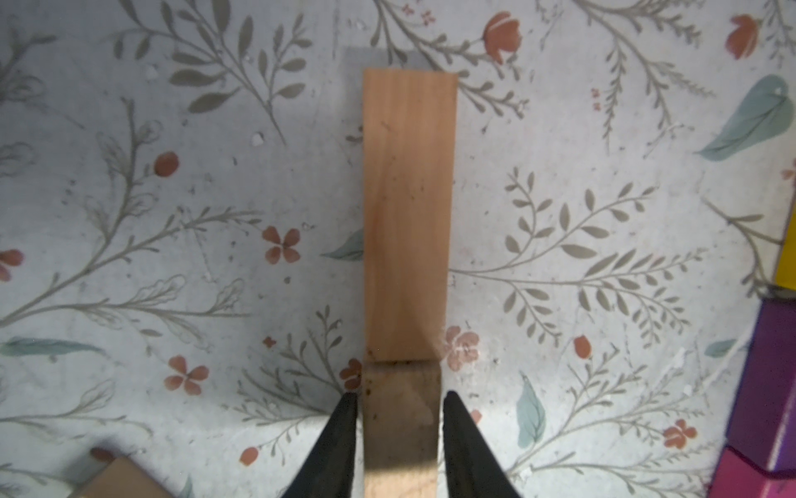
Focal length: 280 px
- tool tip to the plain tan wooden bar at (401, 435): 0.011 meters
